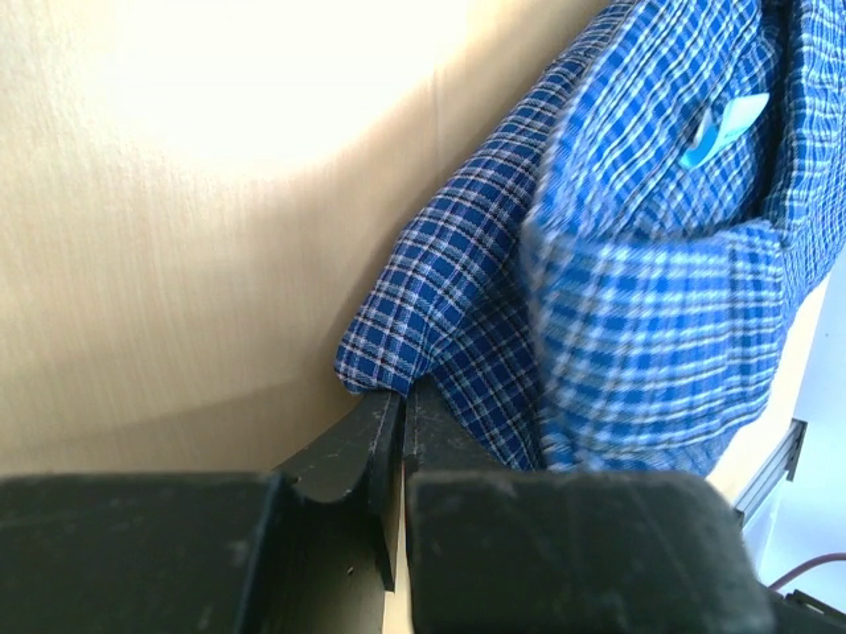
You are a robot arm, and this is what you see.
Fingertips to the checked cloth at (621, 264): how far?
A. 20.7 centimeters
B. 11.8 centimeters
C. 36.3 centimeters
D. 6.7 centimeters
D.
